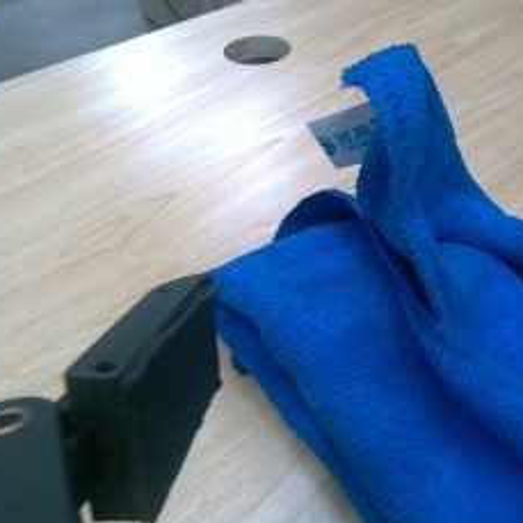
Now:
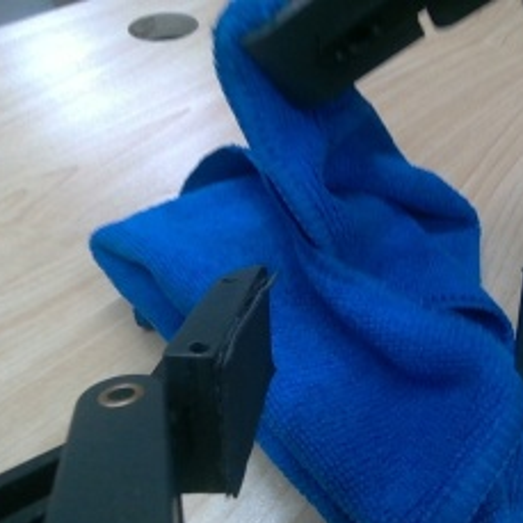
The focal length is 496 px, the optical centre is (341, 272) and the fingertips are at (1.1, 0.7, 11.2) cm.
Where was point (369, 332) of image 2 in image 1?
[487, 416]
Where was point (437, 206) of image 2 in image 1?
out of view
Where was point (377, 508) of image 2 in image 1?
out of view
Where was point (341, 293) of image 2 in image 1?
[458, 369]
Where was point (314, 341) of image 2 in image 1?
[420, 415]
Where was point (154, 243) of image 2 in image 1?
[259, 295]
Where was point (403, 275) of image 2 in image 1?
[507, 340]
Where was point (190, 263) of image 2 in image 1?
[297, 320]
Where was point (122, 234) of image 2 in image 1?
[228, 281]
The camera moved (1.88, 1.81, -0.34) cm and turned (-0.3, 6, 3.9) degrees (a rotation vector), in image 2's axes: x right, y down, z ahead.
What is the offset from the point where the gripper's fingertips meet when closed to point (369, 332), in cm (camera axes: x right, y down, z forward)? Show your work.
Same point in image 1: (487, 416)
Lens distortion: small
With the camera's turn undone = (487, 416) rotated by (0.3, -6, -3.9) degrees = (441, 401)
Disparity in x = 441 − 369 = 72 px
Pixels from centre = 441 − 341 = 100 px
Depth = (focal length × move right − pixels from centre × move ahead) / disparity = (496 × 1.88 − 100 × (-0.34)) / 72 = (932.48 − (-34)) / 72 = 966.48 / 72 = 13.4 cm
Right of the camera = (x − centre x) × depth / focal length = (369 − 341) × 13.4 / 496 = 0.8 cm
Down from the camera = (y − centre y) × depth / focal length = (332 − 272) × 13.4 / 496 = 1.6 cm
From the fingertips = (right, down, depth) − fingertips = (0.8, 1.6, 13.4) − (1.1, 0.7, 11.2) = (-0.3, 0.9, 2.2) cm
Between the fingers? no
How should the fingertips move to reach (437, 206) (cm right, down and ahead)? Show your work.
Same point in image 1: out of view, so can't triangulate
Estimated depth ≈ 18.8 cm
Right of the camera = (x − centre x) × depth / focal length = (437 − 341) × 18.8 / 496 = 3.6 cm
Down from the camera = (y − centre y) × depth / focal length = (206 − 272) × 18.8 / 496 = -2.5 cm
From the fingertips = (right, down, depth) − fingertips = (3.6, -2.5, 18.8) − (1.1, 0.7, 11.2) = (2.5, -3.2, 7.6) cm
Between the fingers? no
